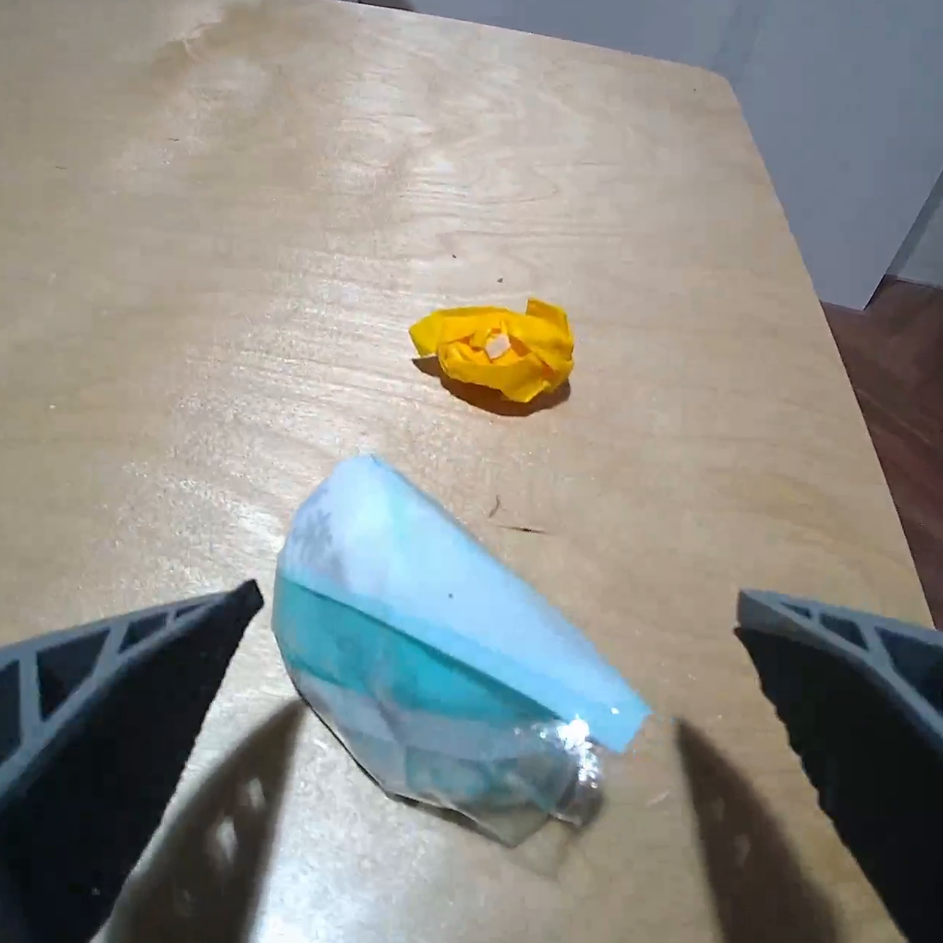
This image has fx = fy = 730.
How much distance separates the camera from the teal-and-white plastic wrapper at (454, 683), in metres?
0.118
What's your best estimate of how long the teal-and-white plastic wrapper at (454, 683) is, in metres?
0.086
